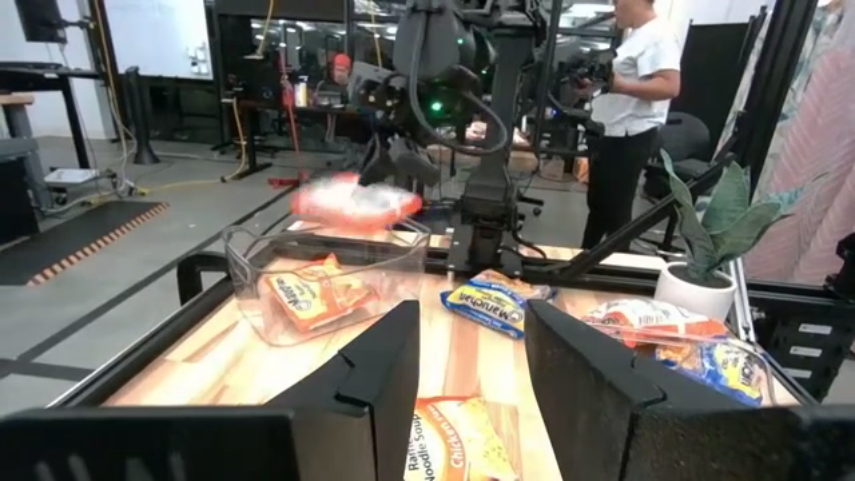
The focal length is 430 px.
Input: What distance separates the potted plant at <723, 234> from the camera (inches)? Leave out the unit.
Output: 22.0
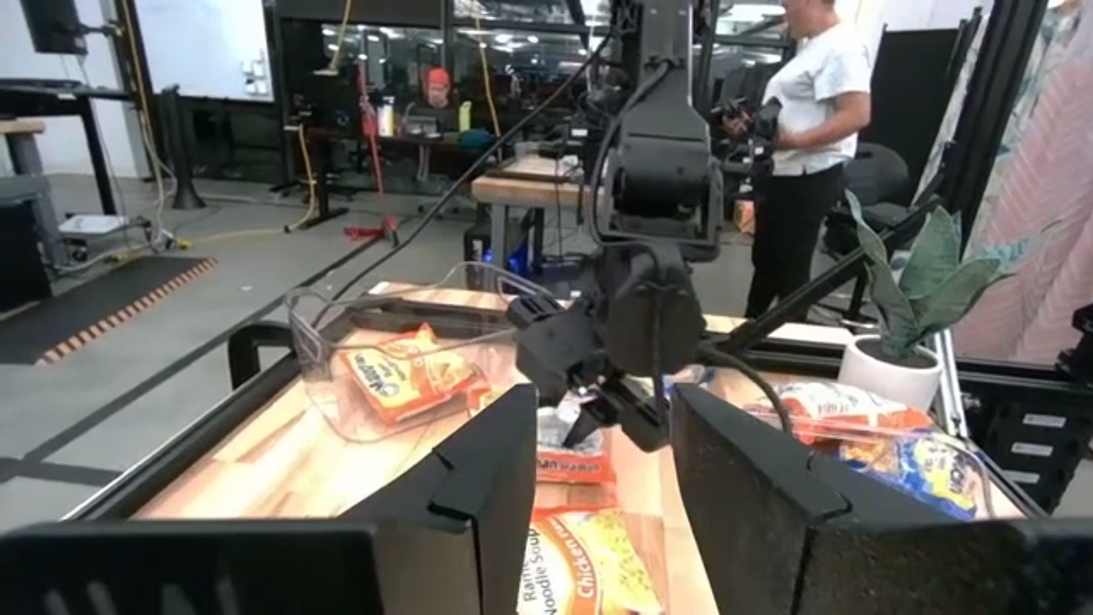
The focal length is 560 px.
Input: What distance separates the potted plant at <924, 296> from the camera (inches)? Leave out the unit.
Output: 21.9
